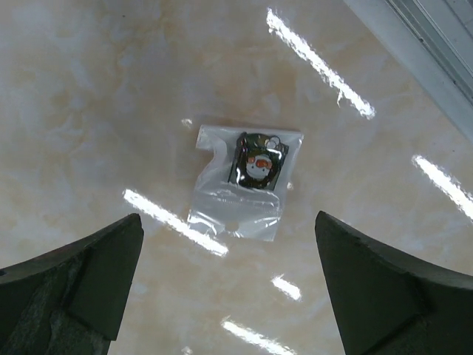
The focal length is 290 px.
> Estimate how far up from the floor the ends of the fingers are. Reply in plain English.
I'd estimate 0.9in.
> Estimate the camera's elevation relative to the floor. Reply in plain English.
The camera is at 5.7in.
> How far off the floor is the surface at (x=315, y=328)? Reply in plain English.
Its height is 0.0in.
